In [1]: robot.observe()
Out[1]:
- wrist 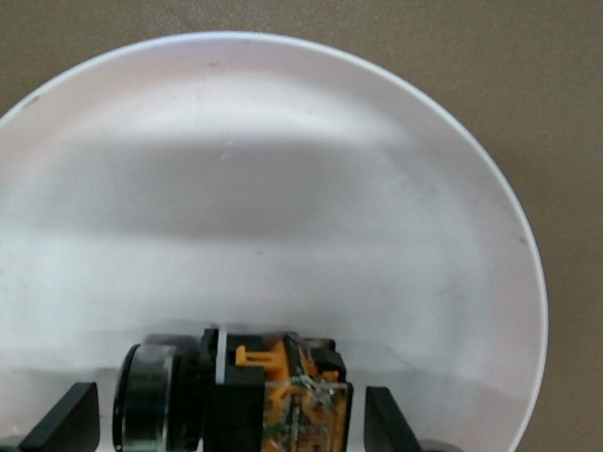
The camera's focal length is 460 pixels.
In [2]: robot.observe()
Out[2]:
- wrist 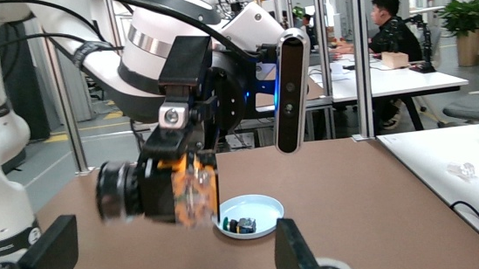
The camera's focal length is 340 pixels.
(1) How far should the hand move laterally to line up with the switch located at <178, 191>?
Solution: Left: 7 mm.
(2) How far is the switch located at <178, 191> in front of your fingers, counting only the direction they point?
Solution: Approx. 97 mm.
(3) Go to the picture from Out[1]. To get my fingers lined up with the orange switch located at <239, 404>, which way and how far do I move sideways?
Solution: Right: 3 mm.
